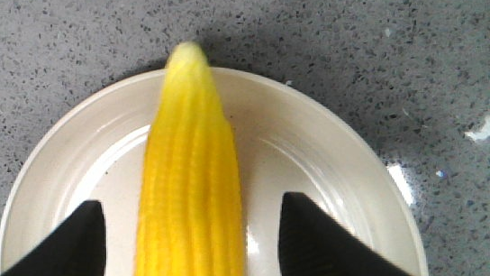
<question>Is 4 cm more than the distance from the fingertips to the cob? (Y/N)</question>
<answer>N</answer>
